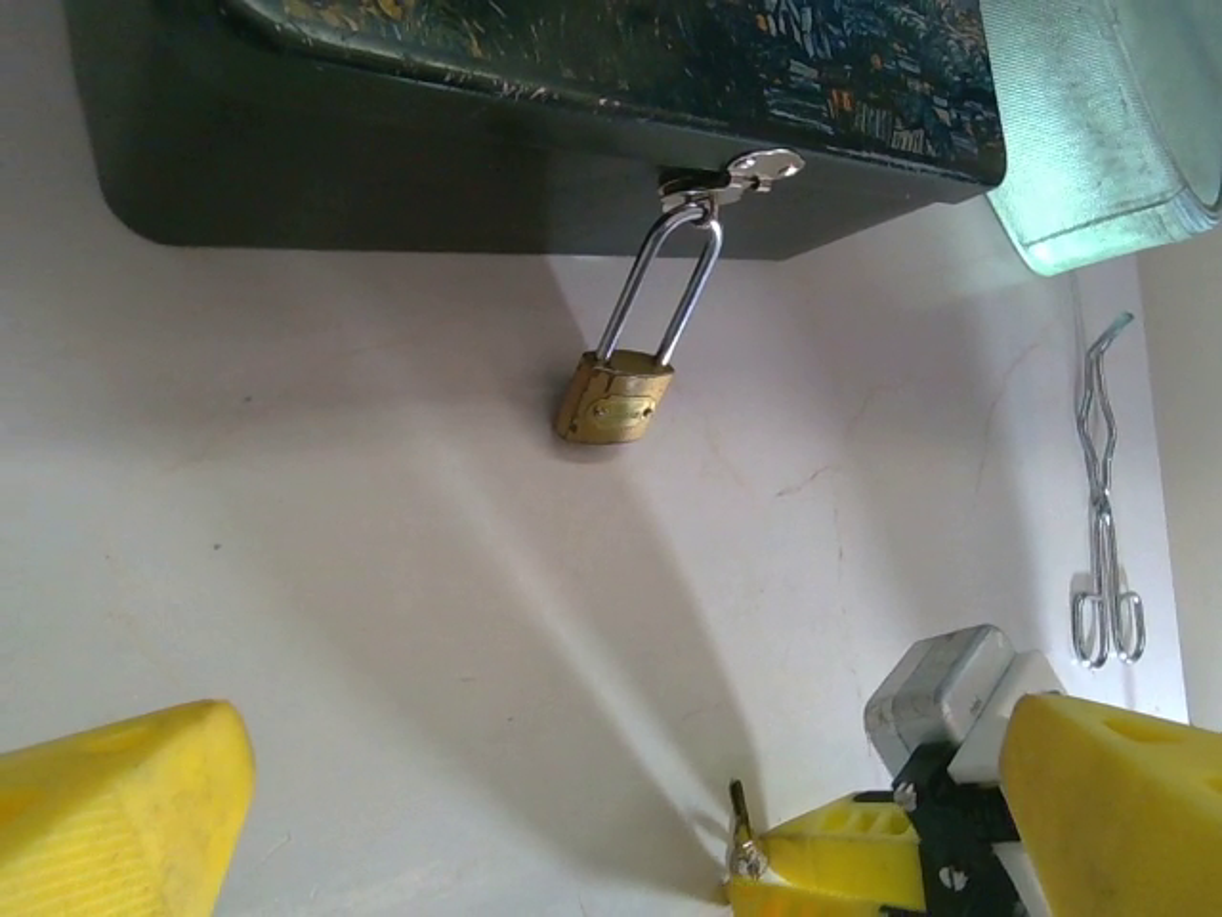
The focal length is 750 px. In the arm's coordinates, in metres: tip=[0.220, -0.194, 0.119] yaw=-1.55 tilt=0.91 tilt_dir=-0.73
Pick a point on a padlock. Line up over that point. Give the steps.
Padlock: pixel (615, 402)
Going straight down, the gripper lands at: (322, 670)
Error right in the image ~ 0.069 m
Error up in the image ~ 0.070 m
Image right, in the arm's axes = (cos(yaw), sin(yaw)) = (cos(-1.55), sin(-1.55)) = (0.021, -1.000)
Image up, in the arm's axes = (-sin(yaw), cos(yaw)) = (1.000, 0.021)
Move = error right * image right + error up * image up = 0.069 * (0.021, -1.000) + 0.070 * (1.000, 0.021) = (0.071, -0.068) m
New position = tip + move = (0.220, -0.194) + (0.071, -0.068) = (0.291, -0.262) m
Distance to move = sqrt(0.071**2 + (-0.068)**2) = 0.098 m
Lined up to begin with (within 0.02 m)? 0.098 >= 0.02, so no
